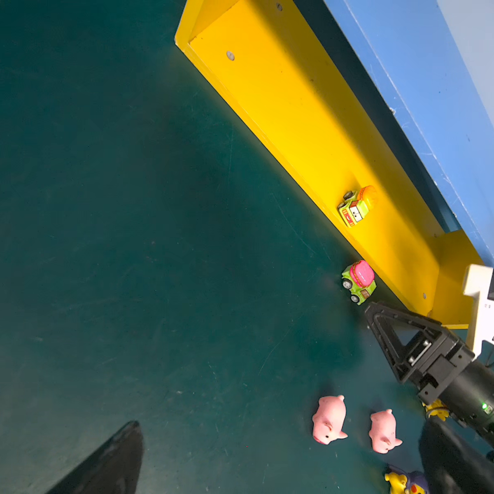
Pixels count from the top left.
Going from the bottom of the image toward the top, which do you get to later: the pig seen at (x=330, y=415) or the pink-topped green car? The pink-topped green car.
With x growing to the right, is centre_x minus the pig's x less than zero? Yes.
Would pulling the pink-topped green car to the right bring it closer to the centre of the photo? No.
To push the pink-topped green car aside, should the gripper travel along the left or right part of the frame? Right.
